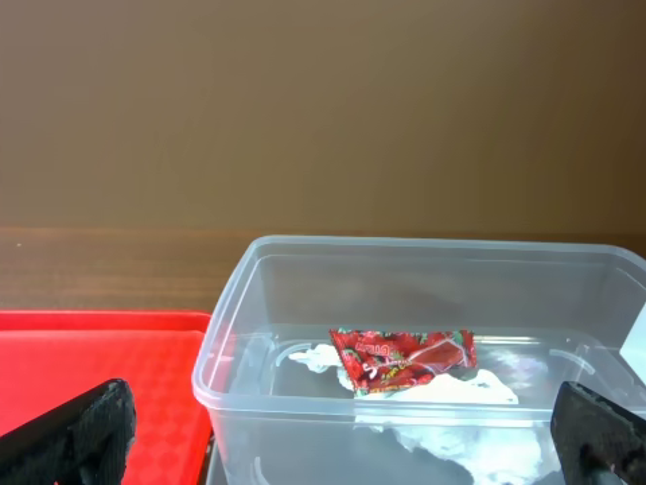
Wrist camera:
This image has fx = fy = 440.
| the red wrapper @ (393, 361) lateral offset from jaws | Right 0.036 metres. |
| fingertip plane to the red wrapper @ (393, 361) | 0.186 metres. |
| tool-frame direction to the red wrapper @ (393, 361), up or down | Down. |
